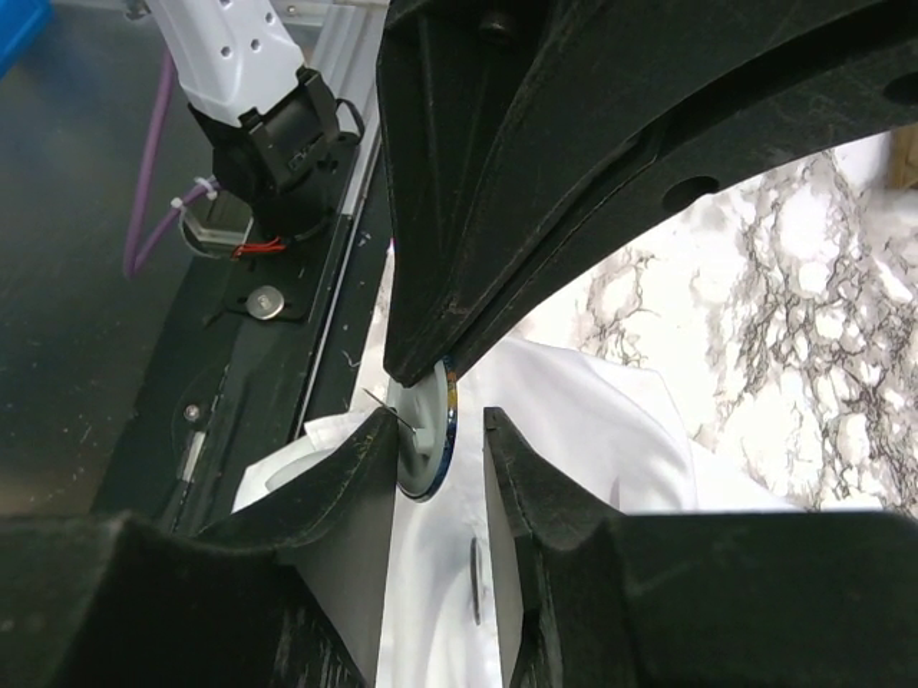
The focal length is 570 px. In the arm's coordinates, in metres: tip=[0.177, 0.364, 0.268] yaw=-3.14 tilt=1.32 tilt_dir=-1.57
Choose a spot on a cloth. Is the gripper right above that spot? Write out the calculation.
Cloth: at (600, 419)
Where the gripper would land: (439, 421)
Gap right in the picture ≈ 0.079 m
Gap up in the picture ≈ 0.046 m
Picture right, in the arm's axes = (cos(yaw), sin(yaw)) = (cos(-3.14), sin(-3.14)) = (-1.000, -0.002)
Picture up, in the arm's axes = (-sin(yaw), cos(yaw)) = (0.002, -1.000)
Move = gap right * picture right + gap up * picture up = 0.079 * (-1.000, -0.002) + 0.046 * (0.002, -1.000) = (-0.079, -0.046) m
New position = tip + move = (0.177, 0.364) + (-0.079, -0.046) = (0.098, 0.318) m
Length of the move = sqrt((-0.079)^2 + (-0.046)^2) = 0.091 m
Lined up (within 0.02 m)? 0.091 >= 0.02, so no
